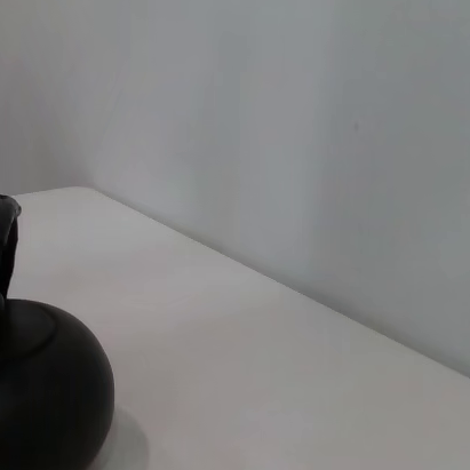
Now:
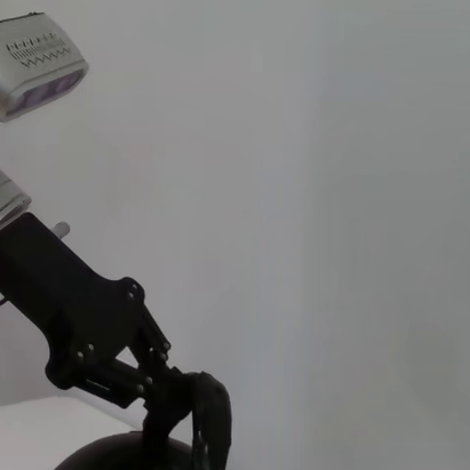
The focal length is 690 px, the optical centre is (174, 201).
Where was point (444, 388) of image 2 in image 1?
[468, 169]
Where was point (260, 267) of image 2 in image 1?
[278, 43]
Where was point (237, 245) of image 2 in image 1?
[253, 19]
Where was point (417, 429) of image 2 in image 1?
[434, 211]
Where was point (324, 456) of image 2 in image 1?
[333, 239]
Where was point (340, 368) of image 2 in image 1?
[357, 151]
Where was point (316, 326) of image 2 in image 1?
[334, 107]
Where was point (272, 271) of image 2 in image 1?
[291, 48]
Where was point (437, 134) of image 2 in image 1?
out of view
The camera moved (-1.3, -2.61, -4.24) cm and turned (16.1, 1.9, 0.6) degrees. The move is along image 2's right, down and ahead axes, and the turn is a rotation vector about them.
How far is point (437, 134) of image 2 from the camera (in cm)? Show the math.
Same point in image 1: out of view, so can't triangulate
Estimated depth ~ 49.3 cm
